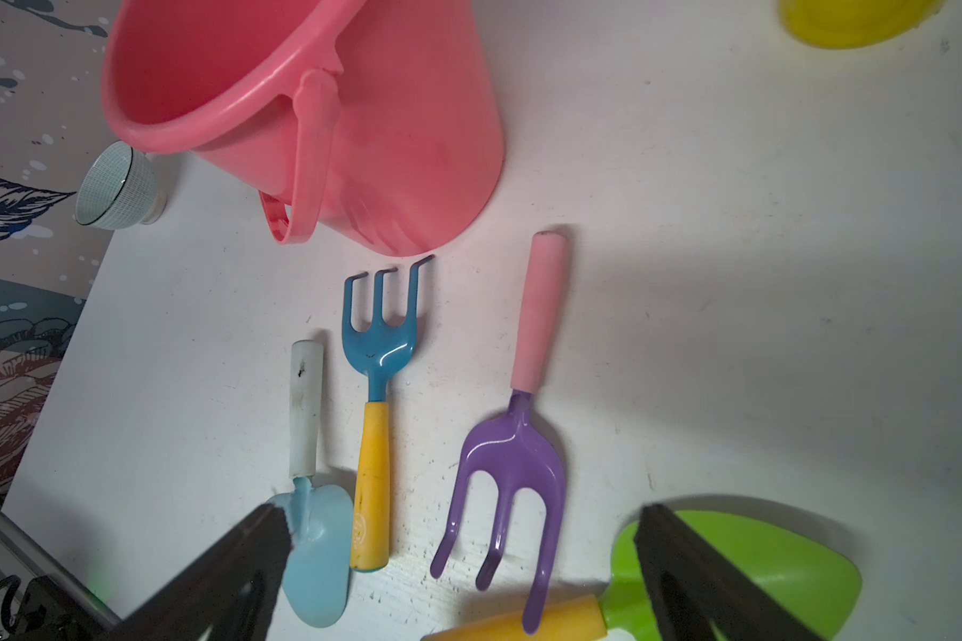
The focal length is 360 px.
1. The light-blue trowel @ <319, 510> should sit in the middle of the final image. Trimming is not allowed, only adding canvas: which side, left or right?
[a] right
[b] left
[b] left
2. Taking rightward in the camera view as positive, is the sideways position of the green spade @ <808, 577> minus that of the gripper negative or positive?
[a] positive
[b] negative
[a] positive
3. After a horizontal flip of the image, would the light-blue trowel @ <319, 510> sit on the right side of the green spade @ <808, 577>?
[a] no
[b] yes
[b] yes
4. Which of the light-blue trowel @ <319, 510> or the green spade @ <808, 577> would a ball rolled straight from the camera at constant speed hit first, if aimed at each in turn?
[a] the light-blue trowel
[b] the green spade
[b] the green spade
